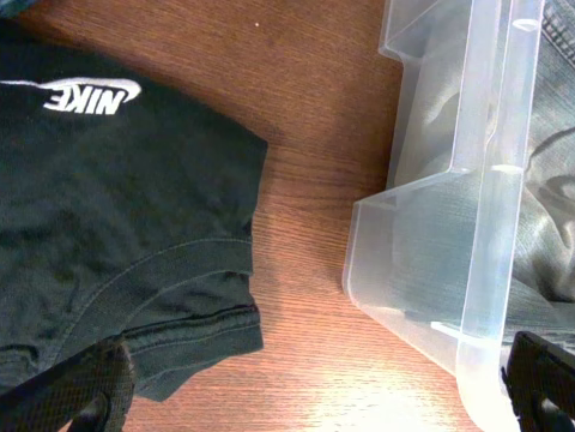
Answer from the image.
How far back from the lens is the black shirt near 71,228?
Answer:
18.0 centimeters.
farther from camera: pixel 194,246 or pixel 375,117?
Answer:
Pixel 375,117.
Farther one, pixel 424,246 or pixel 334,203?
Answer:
Pixel 334,203.
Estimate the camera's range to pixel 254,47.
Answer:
24.1 centimeters.
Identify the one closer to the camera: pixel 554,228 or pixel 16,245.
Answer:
Pixel 16,245.
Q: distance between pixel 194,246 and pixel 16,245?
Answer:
7.2 centimeters.
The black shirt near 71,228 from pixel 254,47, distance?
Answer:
14.5 centimeters.
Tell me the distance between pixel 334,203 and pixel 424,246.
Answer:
8.2 centimeters.
